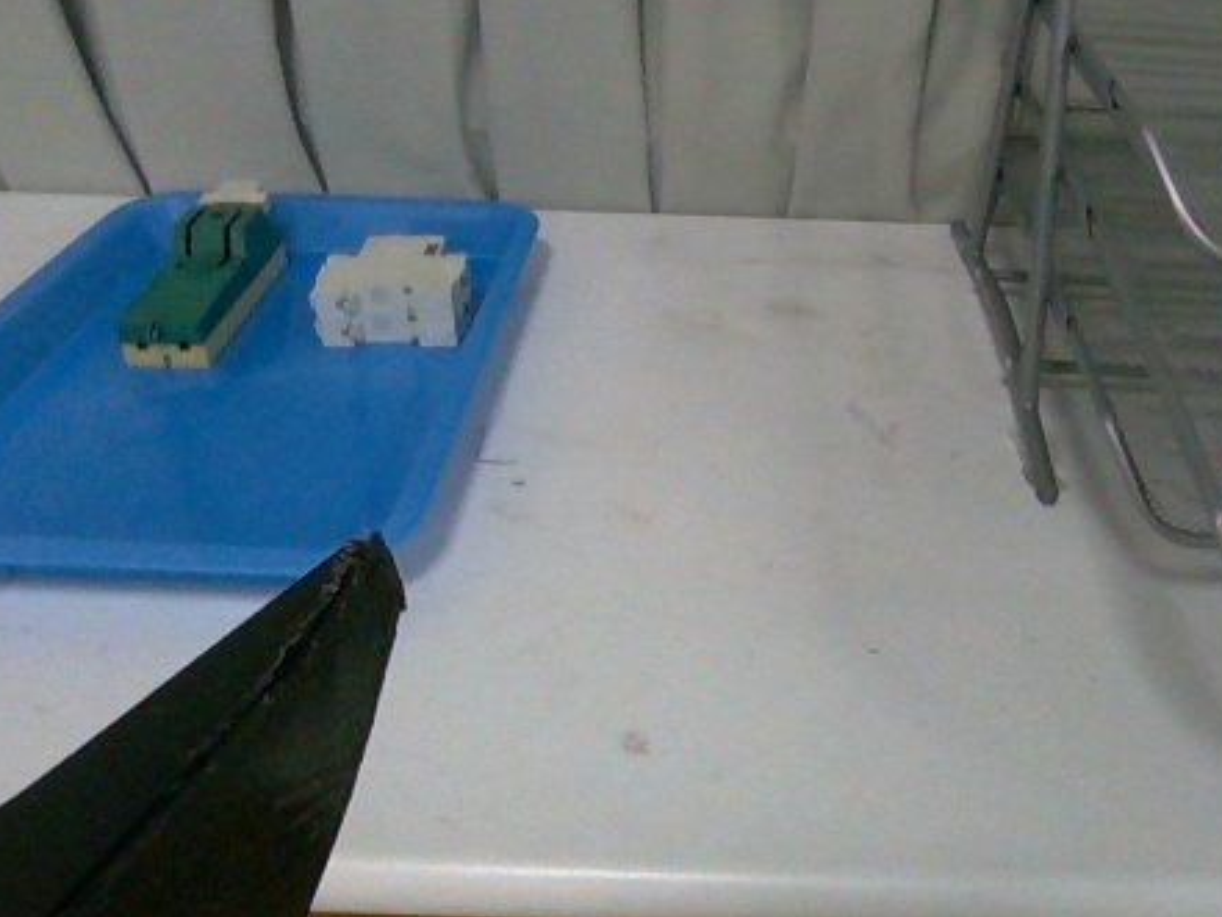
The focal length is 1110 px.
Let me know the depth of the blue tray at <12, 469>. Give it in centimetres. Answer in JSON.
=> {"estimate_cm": 50.8}
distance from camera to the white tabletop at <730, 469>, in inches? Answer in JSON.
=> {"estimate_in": 20.5}
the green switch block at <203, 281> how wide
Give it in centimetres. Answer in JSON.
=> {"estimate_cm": 5.6}
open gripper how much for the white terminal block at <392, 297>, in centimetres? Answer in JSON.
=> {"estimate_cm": 8.5}
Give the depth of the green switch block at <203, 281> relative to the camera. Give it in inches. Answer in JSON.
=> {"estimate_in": 23.9}
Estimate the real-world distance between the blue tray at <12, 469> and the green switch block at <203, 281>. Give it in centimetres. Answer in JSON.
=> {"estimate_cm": 14.0}
